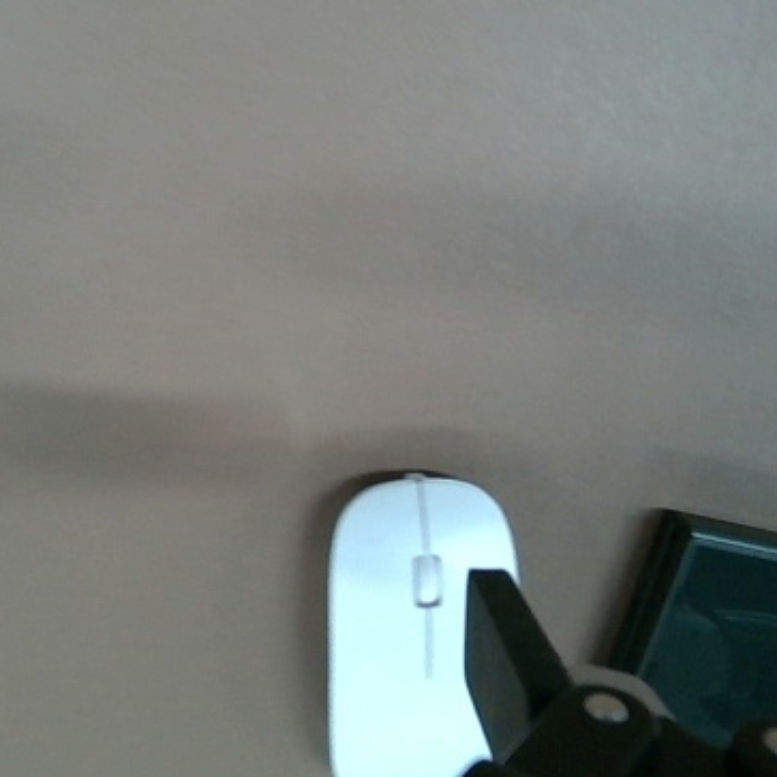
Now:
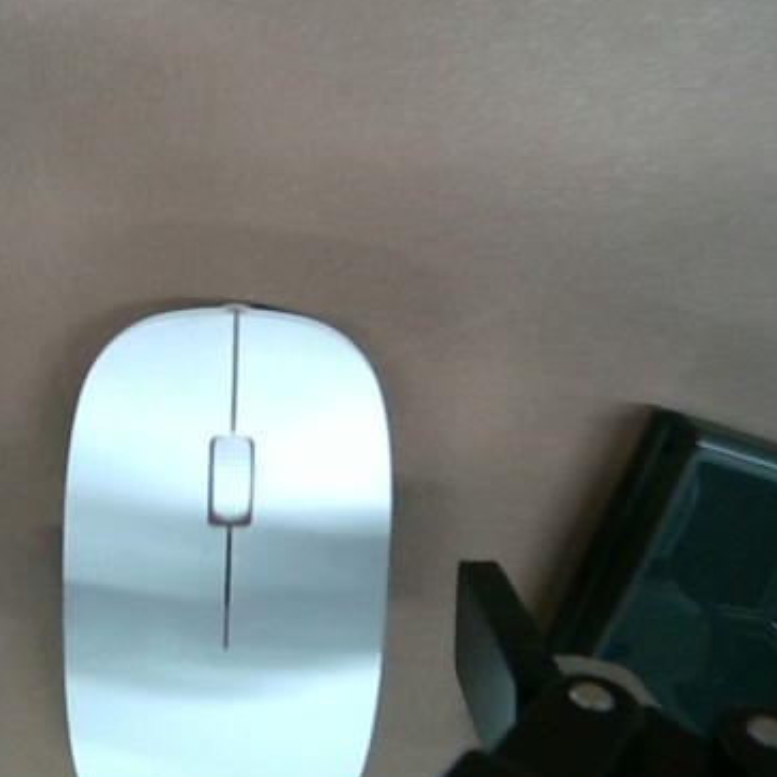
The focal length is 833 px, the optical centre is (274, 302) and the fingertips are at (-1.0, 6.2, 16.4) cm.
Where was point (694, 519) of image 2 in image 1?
[695, 580]
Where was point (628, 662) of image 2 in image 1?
[653, 679]
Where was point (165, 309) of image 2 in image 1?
[376, 481]
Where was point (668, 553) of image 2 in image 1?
[687, 605]
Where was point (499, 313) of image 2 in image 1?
[566, 462]
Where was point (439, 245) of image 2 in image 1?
[529, 428]
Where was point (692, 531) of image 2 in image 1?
[695, 588]
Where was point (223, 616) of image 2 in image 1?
[426, 663]
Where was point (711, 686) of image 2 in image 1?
[736, 701]
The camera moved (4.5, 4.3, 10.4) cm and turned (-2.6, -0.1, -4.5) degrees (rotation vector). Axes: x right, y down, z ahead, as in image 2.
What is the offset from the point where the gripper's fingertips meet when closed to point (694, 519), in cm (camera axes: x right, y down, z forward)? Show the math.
In image 1: (695, 580)
Lens distortion: too large to triangulate
Depth by eye ≈ 15.2 cm
Right of the camera = (x − centre x) × depth ÷ focal length = (694 − 274) × 15.2 ÷ 833 = 7.7 cm
Down from the camera = (y − centre y) × depth ÷ focal length = (519 − 302) × 15.2 ÷ 833 = 4.0 cm
From the fingertips = (right, down, depth) − fingertips = (7.7, 4.0, 15.2) − (-1.0, 6.2, 16.4) = (8.7, -2.2, -1.2) cm
Would closing now pinch that exact spot? no
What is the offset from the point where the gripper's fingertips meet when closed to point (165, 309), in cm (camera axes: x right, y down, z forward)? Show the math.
In image 1: (376, 481)
Lens distortion: small
Without the rotation = (376, 481) rotated by (2.6, 0.1, 4.5) degrees = (364, 449)
Parallax in x = 364 − 165 = 199 px
Pixels from centre = 364 − 274 = 90 px
Depth = (focal length × move right − pixels from centre × move ahead) ÷ parallax = (833 × 4.5 − 90 × 10.4) ÷ 199 = (3748.5 − 936) ÷ 199 = 2812.5 ÷ 199 = 14.1 cm
Right of the camera = (x − centre x) × depth ÷ focal length = (165 − 274) × 14.1 ÷ 833 = -1.8 cm
Down from the camera = (y − centre y) × depth ÷ focal length = (309 − 302) × 14.1 ÷ 833 = 0.1 cm
From the fingertips = (right, down, depth) − fingertips = (-1.8, 0.1, 14.1) − (-1.0, 6.2, 16.4) = (-0.8, -6.1, -2.3) cm
Would closing now pinch that exact spot? no
